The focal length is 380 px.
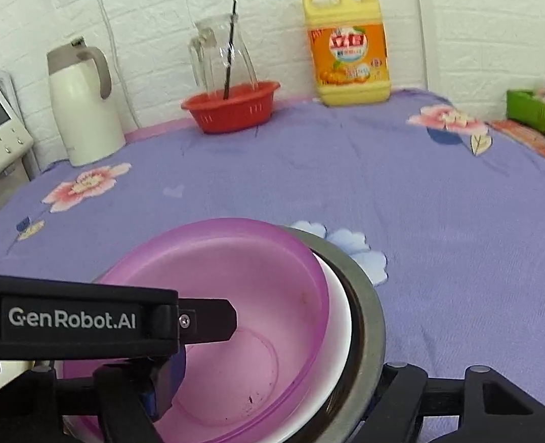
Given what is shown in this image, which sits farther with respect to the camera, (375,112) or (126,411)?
(375,112)

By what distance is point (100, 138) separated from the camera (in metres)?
0.69

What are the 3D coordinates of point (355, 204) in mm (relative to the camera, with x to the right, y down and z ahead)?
(78, -17, 351)

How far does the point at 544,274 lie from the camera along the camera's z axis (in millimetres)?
220

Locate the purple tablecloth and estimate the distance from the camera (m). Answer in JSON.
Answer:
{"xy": [462, 227], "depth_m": 0.288}

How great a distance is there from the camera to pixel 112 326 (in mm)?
77

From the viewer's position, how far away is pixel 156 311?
0.09 m

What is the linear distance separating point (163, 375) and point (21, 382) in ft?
0.13

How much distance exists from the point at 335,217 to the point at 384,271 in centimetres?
8.8

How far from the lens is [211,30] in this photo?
59.1 cm

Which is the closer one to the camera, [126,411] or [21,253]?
[126,411]

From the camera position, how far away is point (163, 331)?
88 millimetres

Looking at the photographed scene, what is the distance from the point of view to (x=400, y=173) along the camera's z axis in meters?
0.39

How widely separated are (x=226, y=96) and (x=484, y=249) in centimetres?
52.5

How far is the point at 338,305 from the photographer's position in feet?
0.39

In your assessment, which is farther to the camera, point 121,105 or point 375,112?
point 121,105

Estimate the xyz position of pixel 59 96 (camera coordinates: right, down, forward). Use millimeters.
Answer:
(-419, -258, 637)

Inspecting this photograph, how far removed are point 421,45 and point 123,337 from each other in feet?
2.79
